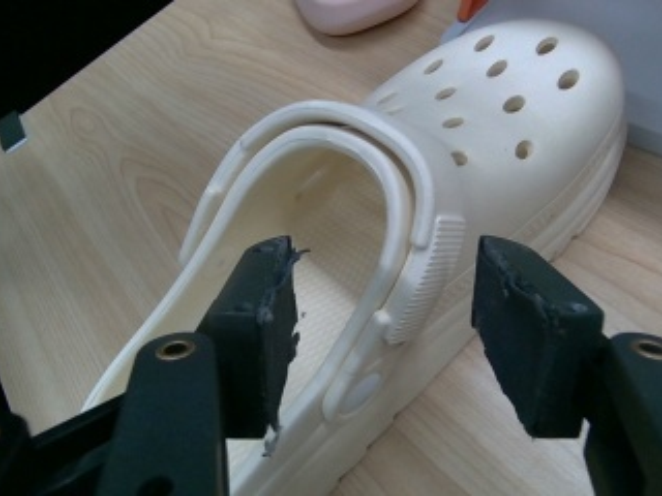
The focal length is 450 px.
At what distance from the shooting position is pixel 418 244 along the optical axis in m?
0.117

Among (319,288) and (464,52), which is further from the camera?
(319,288)

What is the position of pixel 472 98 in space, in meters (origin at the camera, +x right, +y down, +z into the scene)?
(0.052, -0.055, 0.163)

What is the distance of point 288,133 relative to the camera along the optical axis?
13.9 cm

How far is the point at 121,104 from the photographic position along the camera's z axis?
35.4 centimetres

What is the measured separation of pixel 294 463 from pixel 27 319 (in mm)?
209

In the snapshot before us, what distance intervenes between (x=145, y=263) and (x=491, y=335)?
22.1 centimetres

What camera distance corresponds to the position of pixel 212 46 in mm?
358

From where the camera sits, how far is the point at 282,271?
0.090 meters

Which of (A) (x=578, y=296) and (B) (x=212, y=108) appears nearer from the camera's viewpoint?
(A) (x=578, y=296)

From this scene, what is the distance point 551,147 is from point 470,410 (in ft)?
0.334

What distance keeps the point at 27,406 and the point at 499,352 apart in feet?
0.817

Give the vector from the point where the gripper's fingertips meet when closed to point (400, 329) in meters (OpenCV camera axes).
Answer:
(0.006, 0.016, 0.012)

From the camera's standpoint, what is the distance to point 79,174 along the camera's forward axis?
1.061ft

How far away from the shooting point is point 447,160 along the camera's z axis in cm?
12.4

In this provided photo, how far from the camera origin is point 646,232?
0.184 meters

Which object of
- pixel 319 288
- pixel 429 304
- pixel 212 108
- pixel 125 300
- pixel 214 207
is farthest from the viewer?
pixel 212 108

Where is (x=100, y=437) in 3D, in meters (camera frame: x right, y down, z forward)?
(-0.034, 0.028, 0.068)

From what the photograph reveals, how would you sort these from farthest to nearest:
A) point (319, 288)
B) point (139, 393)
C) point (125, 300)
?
point (125, 300), point (319, 288), point (139, 393)

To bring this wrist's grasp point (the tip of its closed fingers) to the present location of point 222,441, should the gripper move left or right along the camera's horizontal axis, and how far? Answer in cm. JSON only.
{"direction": "left", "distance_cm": 2.7}

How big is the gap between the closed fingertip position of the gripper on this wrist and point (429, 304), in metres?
0.022

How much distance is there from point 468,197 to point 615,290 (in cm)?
8.8

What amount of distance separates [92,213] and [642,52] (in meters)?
0.333

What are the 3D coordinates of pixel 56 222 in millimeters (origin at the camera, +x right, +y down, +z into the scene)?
(-182, -17, 305)

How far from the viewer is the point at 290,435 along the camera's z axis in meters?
0.137

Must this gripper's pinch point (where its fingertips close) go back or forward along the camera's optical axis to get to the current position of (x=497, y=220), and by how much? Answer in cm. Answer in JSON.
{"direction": "forward", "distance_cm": 3.2}

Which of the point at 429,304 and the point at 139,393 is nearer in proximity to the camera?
the point at 139,393
